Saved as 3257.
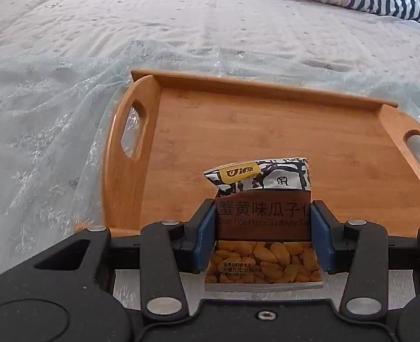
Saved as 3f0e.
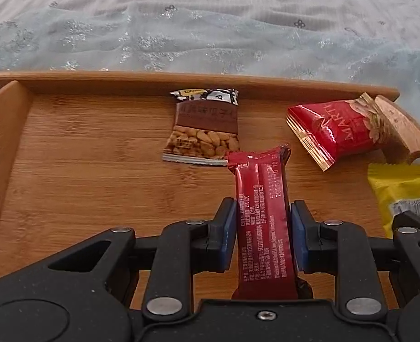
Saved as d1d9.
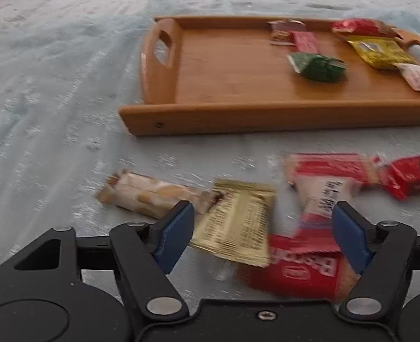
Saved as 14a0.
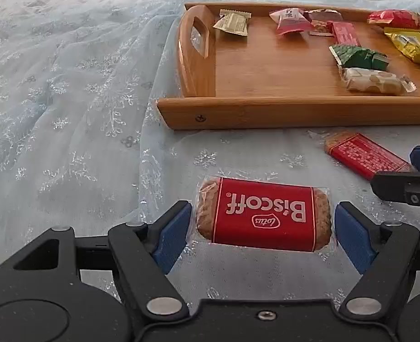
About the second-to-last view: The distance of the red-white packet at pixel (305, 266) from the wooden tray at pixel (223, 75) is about 23.4 cm.
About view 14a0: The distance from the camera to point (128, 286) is 7.6 cm.
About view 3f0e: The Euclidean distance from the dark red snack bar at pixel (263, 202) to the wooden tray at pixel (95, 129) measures 15.0 cm.
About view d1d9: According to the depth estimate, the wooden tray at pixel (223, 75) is 34.3 cm from the camera.
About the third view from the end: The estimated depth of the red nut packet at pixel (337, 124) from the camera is 22.8 cm.
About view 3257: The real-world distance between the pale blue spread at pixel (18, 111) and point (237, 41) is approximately 41.9 cm.
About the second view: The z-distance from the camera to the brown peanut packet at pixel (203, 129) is 24.0 cm.
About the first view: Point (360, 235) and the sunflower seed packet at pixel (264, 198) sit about 6.1 cm from each other.
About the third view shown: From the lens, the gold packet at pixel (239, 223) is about 18.5 cm away.
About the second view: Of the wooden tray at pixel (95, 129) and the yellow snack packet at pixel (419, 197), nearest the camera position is the yellow snack packet.
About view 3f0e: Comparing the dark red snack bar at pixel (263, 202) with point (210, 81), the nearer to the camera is the dark red snack bar at pixel (263, 202).
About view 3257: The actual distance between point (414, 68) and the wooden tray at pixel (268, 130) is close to 53.9 cm.
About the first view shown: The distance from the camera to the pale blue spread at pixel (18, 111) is 33.3 cm.
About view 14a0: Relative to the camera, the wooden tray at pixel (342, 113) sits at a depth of 24.7 cm.
